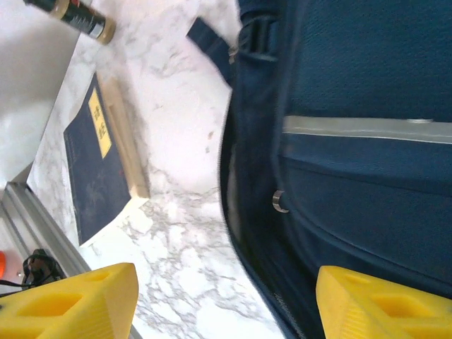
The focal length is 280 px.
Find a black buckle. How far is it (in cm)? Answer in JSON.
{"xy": [255, 33], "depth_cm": 20.1}
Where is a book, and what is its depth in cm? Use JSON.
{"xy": [109, 187], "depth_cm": 32.0}
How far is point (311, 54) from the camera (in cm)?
14.7
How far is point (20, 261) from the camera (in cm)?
45.7
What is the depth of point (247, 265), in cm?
15.5
